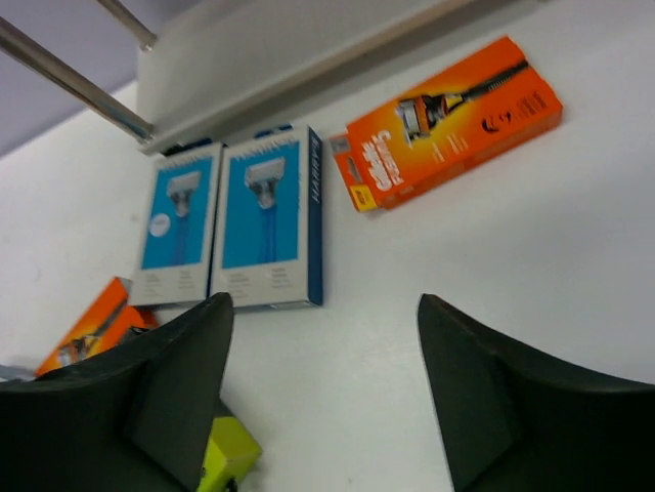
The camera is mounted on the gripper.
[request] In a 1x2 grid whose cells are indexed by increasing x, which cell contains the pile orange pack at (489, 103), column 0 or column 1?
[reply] Column 1
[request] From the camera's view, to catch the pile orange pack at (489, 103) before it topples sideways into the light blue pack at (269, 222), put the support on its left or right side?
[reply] Left
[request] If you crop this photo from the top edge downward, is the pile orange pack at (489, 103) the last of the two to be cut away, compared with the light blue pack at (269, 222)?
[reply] No
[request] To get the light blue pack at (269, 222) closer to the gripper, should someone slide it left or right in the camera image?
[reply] Right
